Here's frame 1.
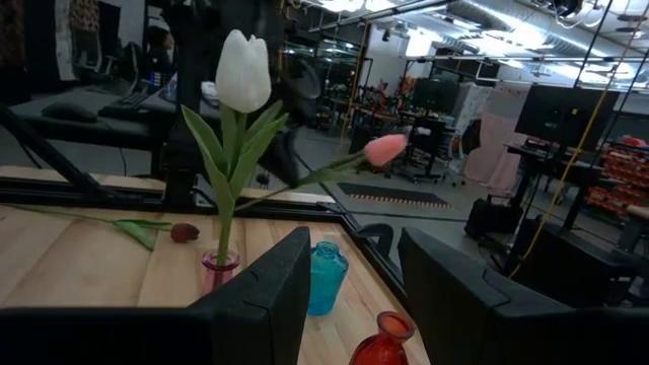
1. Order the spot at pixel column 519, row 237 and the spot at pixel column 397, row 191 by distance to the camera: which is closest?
The spot at pixel column 519, row 237
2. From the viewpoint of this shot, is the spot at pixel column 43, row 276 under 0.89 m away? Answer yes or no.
Yes
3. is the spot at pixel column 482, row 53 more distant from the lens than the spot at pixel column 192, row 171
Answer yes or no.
Yes
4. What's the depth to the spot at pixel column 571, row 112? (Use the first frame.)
2.22 m
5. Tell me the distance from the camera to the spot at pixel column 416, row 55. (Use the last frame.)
5.27 m
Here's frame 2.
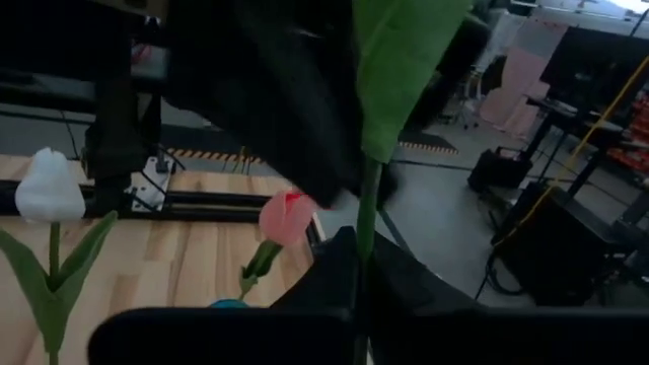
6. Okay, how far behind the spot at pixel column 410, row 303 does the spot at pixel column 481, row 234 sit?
2.31 m
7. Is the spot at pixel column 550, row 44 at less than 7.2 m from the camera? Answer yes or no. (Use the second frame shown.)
Yes
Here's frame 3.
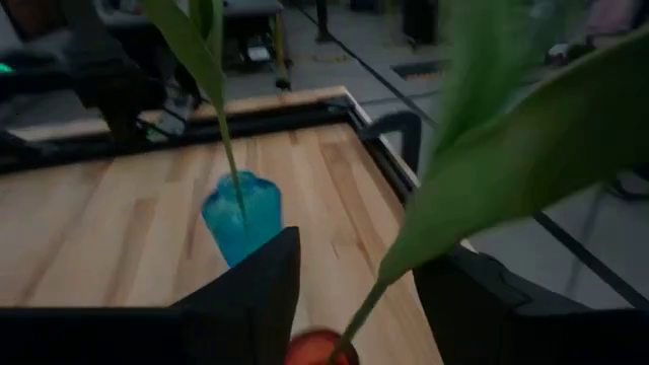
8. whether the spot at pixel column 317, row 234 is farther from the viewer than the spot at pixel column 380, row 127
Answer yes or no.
No
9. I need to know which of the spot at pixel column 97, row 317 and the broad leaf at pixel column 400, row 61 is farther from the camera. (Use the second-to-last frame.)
The spot at pixel column 97, row 317
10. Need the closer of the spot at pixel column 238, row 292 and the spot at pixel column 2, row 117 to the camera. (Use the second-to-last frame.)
The spot at pixel column 238, row 292
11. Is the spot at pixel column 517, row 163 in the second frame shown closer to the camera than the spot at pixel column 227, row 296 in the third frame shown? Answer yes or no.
No
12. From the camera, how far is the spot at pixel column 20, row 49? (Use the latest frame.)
0.77 m
